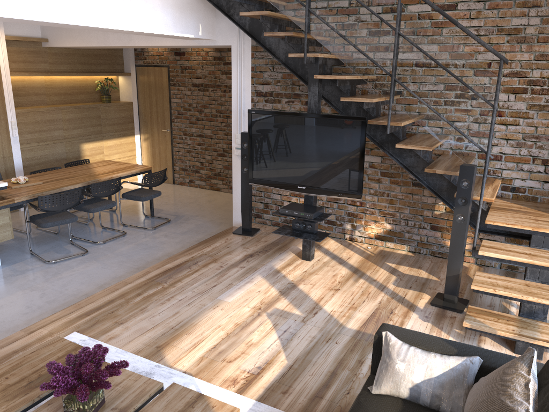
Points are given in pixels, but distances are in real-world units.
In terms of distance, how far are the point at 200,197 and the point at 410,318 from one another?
495 centimetres

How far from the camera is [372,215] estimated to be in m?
5.32

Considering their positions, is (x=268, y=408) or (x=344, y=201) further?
(x=344, y=201)

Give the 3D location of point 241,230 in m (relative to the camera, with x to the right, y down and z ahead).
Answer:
(-0.40, 0.21, 5.75)

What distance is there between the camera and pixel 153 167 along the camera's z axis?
9.04 m

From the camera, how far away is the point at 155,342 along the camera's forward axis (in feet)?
11.2

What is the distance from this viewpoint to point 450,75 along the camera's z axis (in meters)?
3.70

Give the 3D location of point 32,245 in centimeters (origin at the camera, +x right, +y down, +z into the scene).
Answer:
(-293, 39, 575)

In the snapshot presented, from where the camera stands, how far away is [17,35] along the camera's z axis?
6.80 m

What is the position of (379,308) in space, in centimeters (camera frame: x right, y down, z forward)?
(87, 79, 396)

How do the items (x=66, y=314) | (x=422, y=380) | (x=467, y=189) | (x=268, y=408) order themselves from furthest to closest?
1. (x=66, y=314)
2. (x=467, y=189)
3. (x=268, y=408)
4. (x=422, y=380)

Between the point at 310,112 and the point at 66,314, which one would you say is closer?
the point at 66,314

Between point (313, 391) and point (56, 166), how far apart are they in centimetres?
618

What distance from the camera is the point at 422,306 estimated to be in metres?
4.02

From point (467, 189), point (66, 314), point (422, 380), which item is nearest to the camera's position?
point (422, 380)

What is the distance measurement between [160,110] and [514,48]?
6.08m

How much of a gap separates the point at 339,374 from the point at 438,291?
164 centimetres

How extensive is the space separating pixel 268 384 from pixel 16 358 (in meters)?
1.45

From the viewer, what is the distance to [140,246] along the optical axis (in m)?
5.80

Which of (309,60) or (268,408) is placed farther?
(309,60)

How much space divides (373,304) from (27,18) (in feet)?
11.7

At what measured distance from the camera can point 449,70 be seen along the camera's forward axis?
12.1ft

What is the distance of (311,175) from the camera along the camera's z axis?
4507 mm
